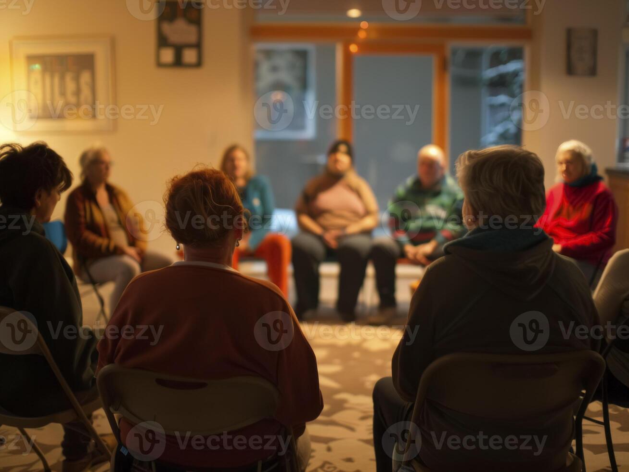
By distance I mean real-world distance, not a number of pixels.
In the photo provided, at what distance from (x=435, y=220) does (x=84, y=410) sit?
10.3ft

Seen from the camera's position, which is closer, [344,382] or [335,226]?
[344,382]

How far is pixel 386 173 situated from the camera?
5.85 m

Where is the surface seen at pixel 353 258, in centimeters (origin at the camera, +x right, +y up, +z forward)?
(28, -16, 464)

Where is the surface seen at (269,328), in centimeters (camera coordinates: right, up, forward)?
(-10, -21, 150)

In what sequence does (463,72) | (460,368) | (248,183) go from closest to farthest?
1. (460,368)
2. (248,183)
3. (463,72)

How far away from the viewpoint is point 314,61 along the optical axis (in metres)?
5.75

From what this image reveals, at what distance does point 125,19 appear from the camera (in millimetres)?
5435

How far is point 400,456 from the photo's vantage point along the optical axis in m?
1.66

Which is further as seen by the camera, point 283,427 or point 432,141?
point 432,141

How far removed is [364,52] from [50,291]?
14.1 ft

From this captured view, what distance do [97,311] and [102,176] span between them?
45.0 inches

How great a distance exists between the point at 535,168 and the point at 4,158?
5.31 feet

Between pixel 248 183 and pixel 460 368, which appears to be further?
pixel 248 183

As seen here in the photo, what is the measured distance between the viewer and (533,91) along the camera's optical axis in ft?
18.4

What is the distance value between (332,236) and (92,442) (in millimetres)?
2622

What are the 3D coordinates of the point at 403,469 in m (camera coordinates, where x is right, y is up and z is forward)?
(0.22, -0.59, 1.64)

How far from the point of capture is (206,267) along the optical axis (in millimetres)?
1507

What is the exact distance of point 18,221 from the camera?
2.00m

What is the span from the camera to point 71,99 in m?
5.55

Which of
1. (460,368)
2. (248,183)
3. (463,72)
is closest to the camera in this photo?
(460,368)

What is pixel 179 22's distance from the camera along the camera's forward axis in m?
5.40

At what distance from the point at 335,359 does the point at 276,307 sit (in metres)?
2.36
